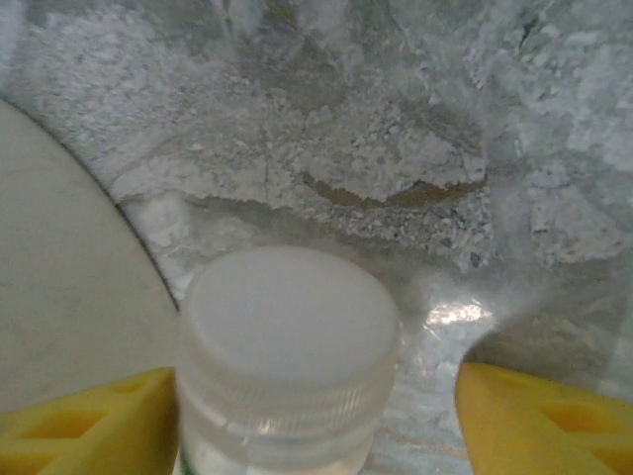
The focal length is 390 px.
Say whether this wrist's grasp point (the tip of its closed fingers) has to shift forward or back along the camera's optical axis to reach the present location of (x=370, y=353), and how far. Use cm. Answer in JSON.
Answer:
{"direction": "back", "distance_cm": 2.7}

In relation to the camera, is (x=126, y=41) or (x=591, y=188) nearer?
(x=591, y=188)

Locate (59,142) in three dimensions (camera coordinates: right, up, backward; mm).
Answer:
(-87, 32, -130)

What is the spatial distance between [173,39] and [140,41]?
1.1 centimetres

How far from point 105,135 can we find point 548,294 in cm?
12.6

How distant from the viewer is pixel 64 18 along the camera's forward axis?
106 mm

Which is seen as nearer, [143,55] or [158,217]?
[143,55]

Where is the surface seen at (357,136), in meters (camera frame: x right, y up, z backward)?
(0.008, 0.021, -0.081)

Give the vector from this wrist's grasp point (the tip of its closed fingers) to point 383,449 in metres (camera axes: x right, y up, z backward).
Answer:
(0.019, -0.028, -0.022)

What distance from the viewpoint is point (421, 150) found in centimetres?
7.6

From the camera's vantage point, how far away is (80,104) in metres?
0.117

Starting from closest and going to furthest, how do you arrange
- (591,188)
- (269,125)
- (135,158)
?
(591,188) → (269,125) → (135,158)

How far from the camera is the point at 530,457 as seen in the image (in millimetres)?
63

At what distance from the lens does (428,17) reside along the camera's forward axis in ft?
0.219

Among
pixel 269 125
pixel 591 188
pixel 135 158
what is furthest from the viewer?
pixel 135 158

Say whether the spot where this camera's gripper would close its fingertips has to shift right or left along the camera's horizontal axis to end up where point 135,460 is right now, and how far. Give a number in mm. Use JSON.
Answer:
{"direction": "left", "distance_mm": 34}

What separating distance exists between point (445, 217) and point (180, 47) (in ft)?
0.242

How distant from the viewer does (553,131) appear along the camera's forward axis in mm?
65

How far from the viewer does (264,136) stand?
92 millimetres

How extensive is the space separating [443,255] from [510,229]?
1.4 cm

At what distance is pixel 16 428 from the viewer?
63mm

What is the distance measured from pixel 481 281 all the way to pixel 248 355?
0.050 metres

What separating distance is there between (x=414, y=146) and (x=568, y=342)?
5.0 centimetres

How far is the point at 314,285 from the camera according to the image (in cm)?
7.6

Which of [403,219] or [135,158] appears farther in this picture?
[135,158]

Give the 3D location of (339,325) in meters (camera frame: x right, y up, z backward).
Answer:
(0.004, -0.016, -0.069)

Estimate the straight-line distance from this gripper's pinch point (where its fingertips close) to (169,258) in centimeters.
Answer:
6.6
